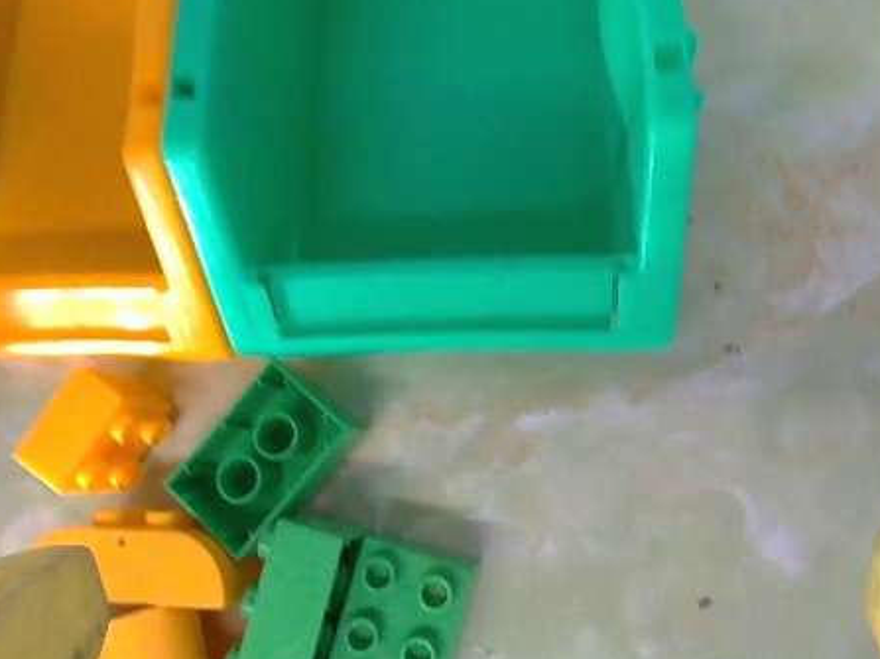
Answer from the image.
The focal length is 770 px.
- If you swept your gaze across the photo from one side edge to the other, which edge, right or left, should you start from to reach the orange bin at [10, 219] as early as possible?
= left
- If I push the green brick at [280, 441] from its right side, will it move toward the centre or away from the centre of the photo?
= away from the centre
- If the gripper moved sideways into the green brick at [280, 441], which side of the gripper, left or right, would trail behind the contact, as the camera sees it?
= right
